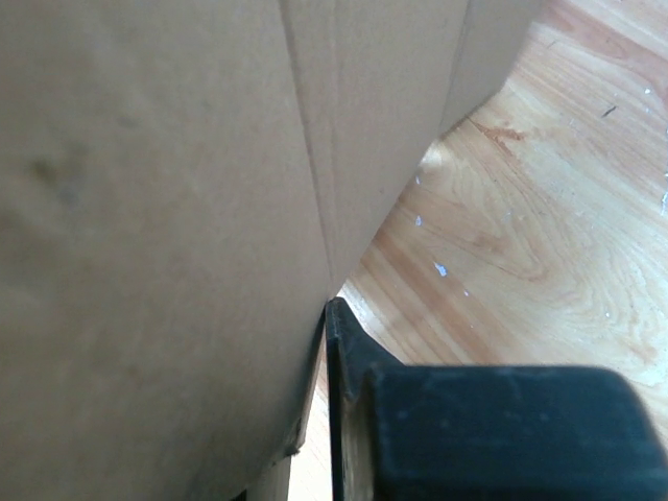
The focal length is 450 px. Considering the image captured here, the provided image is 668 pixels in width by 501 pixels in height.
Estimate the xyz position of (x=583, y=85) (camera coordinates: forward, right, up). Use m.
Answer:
(0.207, 0.116, 0.077)

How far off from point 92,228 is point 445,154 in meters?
0.201

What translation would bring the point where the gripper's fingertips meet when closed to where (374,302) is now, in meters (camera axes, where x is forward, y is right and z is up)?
(0.068, 0.026, -0.008)

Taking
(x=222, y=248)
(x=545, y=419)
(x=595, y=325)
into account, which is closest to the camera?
(x=545, y=419)

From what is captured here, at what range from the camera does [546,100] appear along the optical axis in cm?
21.1

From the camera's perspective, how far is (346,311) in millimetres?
124

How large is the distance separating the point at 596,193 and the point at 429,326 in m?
0.093

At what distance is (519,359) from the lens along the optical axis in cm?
19.1

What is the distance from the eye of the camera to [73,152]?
1.56 inches

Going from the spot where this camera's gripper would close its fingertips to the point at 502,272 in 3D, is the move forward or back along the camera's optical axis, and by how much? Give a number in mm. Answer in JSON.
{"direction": "forward", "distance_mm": 52}

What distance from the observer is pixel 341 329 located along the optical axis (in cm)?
10.7

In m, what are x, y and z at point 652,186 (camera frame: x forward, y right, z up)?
(0.188, 0.135, 0.027)

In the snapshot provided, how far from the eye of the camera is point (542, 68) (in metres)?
0.215

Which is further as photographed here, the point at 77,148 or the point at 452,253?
the point at 452,253

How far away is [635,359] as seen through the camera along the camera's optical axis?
6.99 inches

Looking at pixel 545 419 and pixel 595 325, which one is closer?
pixel 545 419

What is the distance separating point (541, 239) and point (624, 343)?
5.3 cm

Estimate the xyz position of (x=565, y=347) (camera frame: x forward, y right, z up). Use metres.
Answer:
(0.187, 0.096, -0.040)

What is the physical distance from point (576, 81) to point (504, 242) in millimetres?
83

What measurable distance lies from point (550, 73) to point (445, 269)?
0.351ft

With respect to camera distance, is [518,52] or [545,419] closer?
[545,419]

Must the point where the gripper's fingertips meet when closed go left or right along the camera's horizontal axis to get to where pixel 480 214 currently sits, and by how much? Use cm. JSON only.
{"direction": "right", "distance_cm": 7.6}

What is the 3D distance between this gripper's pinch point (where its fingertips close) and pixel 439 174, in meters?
0.107

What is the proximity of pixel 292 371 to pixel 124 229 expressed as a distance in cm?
6.5

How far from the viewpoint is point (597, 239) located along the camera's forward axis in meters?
0.191

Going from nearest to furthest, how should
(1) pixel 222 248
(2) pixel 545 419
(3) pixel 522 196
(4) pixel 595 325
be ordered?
1. (2) pixel 545 419
2. (1) pixel 222 248
3. (4) pixel 595 325
4. (3) pixel 522 196

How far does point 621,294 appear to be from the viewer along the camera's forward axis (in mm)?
184
